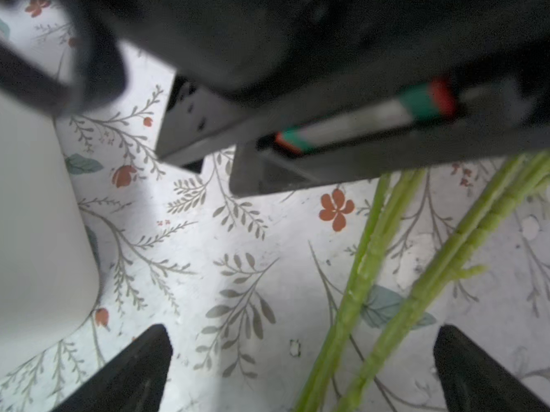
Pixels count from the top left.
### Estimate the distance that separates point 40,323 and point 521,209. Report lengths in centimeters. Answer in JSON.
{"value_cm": 21.3}

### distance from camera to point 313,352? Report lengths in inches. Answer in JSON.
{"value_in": 4.9}

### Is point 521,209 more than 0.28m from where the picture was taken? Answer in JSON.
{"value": false}

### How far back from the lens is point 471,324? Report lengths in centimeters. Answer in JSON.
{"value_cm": 11.6}

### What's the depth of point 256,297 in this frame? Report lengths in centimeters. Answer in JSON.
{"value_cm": 13.3}

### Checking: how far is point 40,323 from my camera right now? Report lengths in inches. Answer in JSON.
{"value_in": 4.7}

